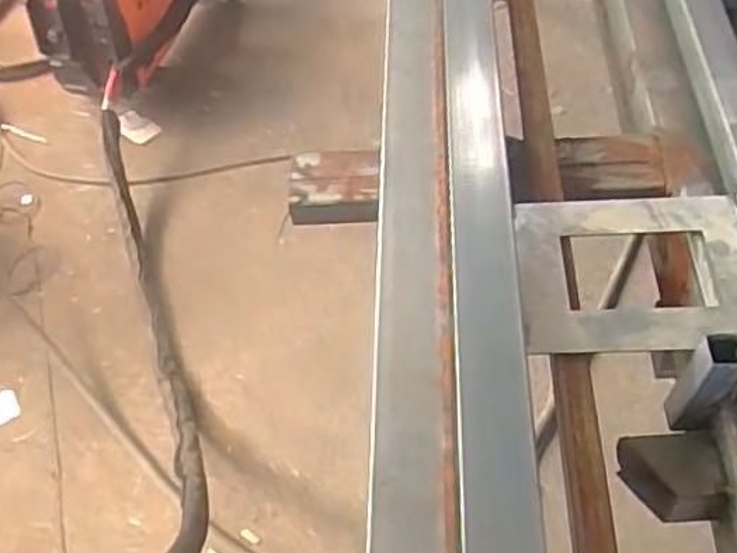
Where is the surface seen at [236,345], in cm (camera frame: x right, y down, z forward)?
(-23.9, 12.6, 142.6)

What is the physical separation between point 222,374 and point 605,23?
0.91 m

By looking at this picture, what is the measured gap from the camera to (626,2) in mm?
698

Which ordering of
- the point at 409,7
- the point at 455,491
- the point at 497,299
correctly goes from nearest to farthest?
the point at 455,491 → the point at 497,299 → the point at 409,7

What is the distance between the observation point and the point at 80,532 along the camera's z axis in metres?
1.25

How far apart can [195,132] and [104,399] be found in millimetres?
669

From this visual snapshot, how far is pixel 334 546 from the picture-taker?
1.18 meters

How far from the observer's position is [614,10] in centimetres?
71.1

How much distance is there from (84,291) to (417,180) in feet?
3.88

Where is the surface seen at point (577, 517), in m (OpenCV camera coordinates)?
(0.108, 0.124, 0.399)

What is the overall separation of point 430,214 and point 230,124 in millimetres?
1378

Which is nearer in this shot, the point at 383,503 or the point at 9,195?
the point at 383,503

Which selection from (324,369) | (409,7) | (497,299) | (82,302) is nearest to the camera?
(497,299)

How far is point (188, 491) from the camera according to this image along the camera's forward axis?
1.10 metres

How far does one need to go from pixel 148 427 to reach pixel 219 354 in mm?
175

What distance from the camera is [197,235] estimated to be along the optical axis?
161.5 centimetres

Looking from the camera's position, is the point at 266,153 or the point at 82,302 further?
the point at 266,153

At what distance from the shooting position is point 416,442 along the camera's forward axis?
0.40 meters

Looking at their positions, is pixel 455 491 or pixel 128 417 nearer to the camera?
pixel 455 491

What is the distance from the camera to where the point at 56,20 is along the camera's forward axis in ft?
5.21

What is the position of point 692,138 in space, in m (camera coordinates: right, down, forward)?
(0.234, -0.100, 0.560)

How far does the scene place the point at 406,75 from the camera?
584 mm

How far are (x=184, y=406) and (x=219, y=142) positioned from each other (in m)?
0.67
